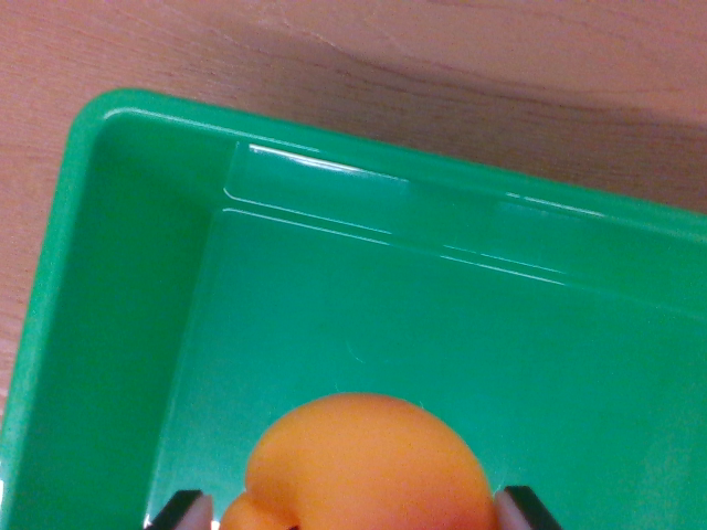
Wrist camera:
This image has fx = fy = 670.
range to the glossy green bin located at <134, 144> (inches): 11
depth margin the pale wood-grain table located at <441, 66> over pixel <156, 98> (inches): 5
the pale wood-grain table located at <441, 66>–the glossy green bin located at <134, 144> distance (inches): 8
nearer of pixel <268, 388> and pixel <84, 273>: pixel <84, 273>
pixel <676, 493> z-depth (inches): 15
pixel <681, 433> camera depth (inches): 15
